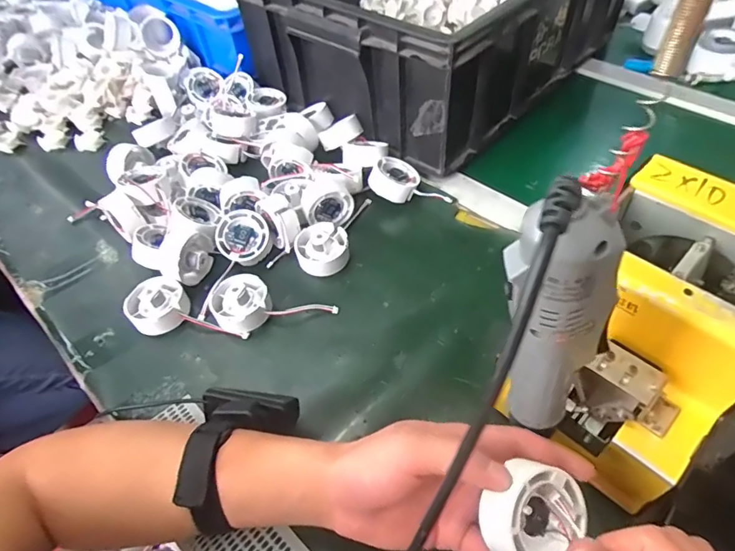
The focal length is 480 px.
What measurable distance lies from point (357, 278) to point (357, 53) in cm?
24.2

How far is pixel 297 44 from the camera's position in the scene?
60.4 centimetres

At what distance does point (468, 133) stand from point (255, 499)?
45.6 cm

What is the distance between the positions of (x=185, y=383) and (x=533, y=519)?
308mm

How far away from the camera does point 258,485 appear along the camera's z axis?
0.975 ft

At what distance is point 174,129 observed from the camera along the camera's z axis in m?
0.66

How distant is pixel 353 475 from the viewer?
276mm

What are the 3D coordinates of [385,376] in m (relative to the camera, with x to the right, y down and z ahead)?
(0.015, 0.087, 0.413)

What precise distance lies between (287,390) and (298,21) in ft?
1.42

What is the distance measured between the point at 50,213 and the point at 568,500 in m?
0.71

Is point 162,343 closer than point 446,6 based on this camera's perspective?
Yes

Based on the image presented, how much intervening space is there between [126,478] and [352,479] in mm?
145

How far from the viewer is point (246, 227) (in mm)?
505

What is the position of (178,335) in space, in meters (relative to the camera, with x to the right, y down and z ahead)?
(-0.182, 0.057, 0.463)

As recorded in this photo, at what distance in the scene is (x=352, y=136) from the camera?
59.3 cm

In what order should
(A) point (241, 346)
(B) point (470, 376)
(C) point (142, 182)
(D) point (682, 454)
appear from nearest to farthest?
(D) point (682, 454) → (B) point (470, 376) → (A) point (241, 346) → (C) point (142, 182)

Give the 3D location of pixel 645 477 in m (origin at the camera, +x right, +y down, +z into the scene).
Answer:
(0.168, 0.123, 0.291)

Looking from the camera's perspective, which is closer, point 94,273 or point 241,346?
point 241,346

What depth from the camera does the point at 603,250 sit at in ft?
0.57

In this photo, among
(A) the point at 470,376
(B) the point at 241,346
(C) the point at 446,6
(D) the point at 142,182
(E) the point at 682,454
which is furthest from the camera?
(C) the point at 446,6

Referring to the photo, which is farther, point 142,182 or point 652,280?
point 142,182

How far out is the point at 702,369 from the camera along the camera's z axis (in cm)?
28.4

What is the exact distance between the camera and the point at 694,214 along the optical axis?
31.5cm
